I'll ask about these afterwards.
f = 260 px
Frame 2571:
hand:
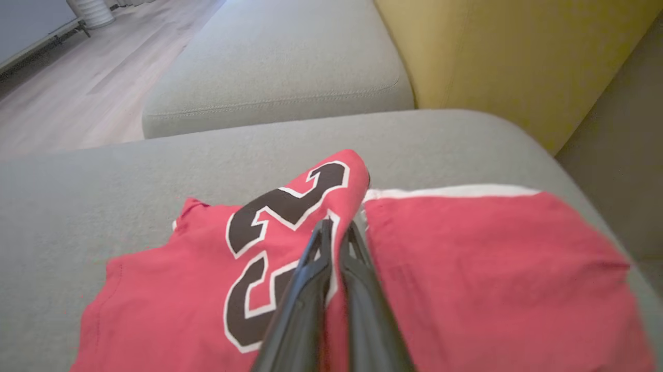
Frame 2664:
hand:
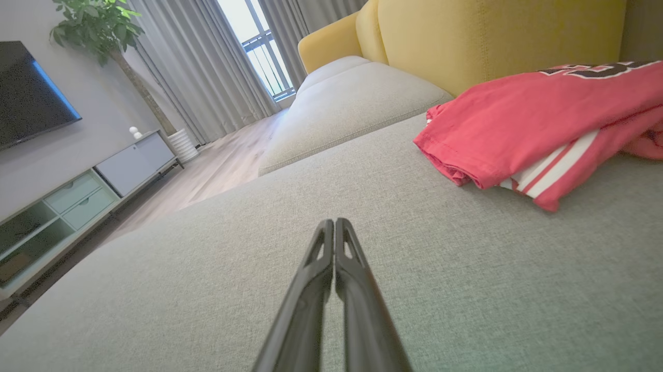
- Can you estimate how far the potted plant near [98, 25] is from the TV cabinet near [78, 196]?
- 1.841 meters
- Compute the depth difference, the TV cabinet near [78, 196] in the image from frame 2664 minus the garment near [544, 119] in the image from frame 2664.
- 1.597 meters
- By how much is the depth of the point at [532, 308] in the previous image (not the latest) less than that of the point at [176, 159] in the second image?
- 2.793 meters
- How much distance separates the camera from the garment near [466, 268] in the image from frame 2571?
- 0.160 meters
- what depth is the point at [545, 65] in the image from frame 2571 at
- 0.372 meters
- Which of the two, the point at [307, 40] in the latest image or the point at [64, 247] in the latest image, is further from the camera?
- the point at [307, 40] in the latest image
